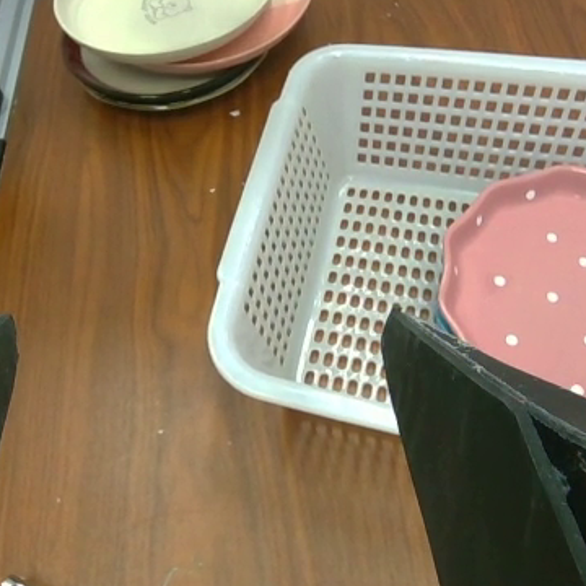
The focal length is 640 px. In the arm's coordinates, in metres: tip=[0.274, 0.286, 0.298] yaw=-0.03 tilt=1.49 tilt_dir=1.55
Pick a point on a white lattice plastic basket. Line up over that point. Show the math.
White lattice plastic basket: at (383, 137)
Going straight down, the gripper lands at: (268, 548)
Gap right in the picture ≈ 0.104 m
Gap up in the picture ≈ 0.271 m
Picture right, in the arm's axes = (cos(yaw), sin(yaw)) = (cos(-0.03), sin(-0.03)) = (1.000, -0.030)
Picture up, in the arm's axes = (-sin(yaw), cos(yaw)) = (0.030, 1.000)
Move = gap right × picture right + gap up × picture up = 0.104 × (1.000, -0.030) + 0.271 × (0.030, 1.000) = (0.112, 0.268) m
Target = tip + move = (0.274, 0.286) + (0.112, 0.268) = (0.386, 0.554) m
Distance to move = √(0.112² + 0.268²) = 0.290 m
Already lined up (within 0.02 m)? 0.290 ≥ 0.02, so no
